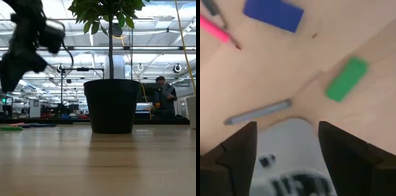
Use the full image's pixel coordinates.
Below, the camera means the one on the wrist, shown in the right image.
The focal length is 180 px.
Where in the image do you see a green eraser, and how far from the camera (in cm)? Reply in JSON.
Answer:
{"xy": [347, 79], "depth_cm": 19.6}

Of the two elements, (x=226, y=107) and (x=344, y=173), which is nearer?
(x=344, y=173)

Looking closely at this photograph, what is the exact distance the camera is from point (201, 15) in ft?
0.490

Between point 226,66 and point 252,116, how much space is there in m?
0.067

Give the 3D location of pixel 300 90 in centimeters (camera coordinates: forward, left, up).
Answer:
(20.1, -0.2, 0.8)

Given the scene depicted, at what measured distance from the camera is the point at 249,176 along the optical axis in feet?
0.268

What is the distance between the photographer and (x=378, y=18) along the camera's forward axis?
170 millimetres

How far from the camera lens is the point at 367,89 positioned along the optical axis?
20.8 cm

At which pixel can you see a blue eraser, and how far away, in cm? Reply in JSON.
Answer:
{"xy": [274, 14], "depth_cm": 15.3}

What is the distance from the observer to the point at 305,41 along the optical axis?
6.83 inches

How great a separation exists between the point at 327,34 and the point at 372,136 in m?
0.152

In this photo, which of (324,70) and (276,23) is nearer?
(276,23)

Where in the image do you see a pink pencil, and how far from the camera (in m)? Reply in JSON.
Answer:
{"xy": [201, 21], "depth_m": 0.148}

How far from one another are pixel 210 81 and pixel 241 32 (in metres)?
0.065

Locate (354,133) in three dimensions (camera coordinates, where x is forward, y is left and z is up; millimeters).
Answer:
(242, -73, -47)

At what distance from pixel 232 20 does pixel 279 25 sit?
1.72 inches

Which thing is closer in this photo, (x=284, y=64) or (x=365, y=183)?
(x=365, y=183)

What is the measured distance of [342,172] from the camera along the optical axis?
0.081 meters

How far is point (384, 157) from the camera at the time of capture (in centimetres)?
6.7

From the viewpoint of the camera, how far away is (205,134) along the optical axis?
0.726 feet

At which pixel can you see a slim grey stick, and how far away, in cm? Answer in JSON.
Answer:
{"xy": [258, 112], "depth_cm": 20.6}
